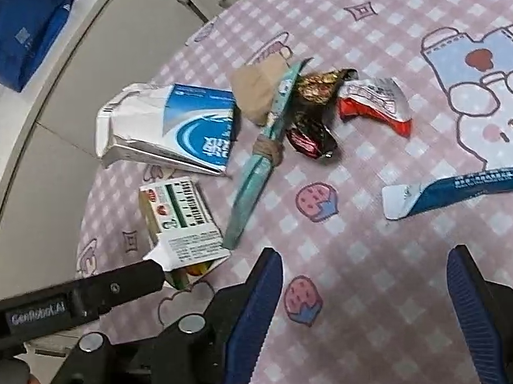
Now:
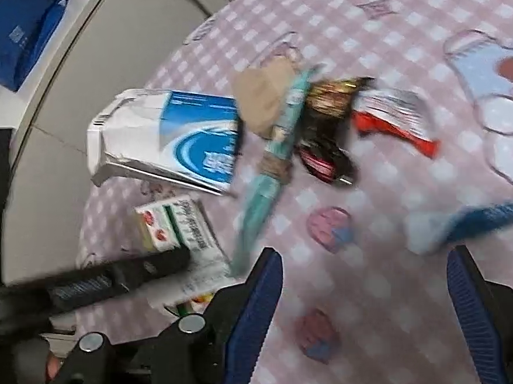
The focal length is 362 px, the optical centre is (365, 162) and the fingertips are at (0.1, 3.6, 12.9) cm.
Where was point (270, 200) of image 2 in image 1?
[263, 179]
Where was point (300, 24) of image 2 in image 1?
[291, 25]
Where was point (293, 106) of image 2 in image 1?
[284, 94]
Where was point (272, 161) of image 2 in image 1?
[265, 143]
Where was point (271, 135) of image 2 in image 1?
[265, 121]
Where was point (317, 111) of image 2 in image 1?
[306, 99]
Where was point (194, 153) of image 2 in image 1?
[194, 138]
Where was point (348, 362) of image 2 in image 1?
[330, 324]
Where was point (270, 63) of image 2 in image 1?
[265, 60]
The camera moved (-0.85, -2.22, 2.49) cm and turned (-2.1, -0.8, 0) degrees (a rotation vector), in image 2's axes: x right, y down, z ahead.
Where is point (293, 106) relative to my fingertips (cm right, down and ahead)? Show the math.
In image 1: (284, 94)
Lens distortion: small
Corrected for the turn = (284, 94) rotated by (2.1, 0.8, 0) degrees = (289, 80)
Disparity in y = 80 − 106 = -26 px
Pixels from centre = 80 − 162 = -82 px
Depth = (focal length × move down − pixels from centre × move ahead) ÷ disparity = (362 × (-2.22) − (-82) × 2.49) ÷ (-26) = (-803.64 − (-204.18)) ÷ (-26) = -599.46 ÷ (-26) = 23.1 cm
Right of the camera ≈ -4.7 cm
Down from the camera ≈ -3.7 cm
Offset = (right, down, depth) − fingertips = (-4.7, -3.7, 23.1) − (0.1, 3.6, 12.9) = (-4.8, -7.3, 10.2) cm
Between the fingers? no
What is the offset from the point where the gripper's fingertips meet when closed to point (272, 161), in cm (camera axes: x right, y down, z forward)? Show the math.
In image 1: (265, 143)
Lens distortion: small
Corrected for the turn = (265, 143) rotated by (2.1, 0.8, 0) degrees = (270, 130)
Disparity in y = 130 − 161 = -31 px
Pixels from centre = 130 − 162 = -32 px
Depth = (focal length × move down − pixels from centre × move ahead) ÷ disparity = (362 × (-2.22) − (-32) × 2.49) ÷ (-31) = (-803.64 − (-79.68)) ÷ (-31) = -723.96 ÷ (-31) = 23.4 cm
Right of the camera ≈ -6.2 cm
Down from the camera ≈ 0.0 cm
Offset = (right, down, depth) − fingertips = (-6.2, 0.0, 23.4) − (0.1, 3.6, 12.9) = (-6.3, -3.6, 10.5) cm
Between the fingers? no
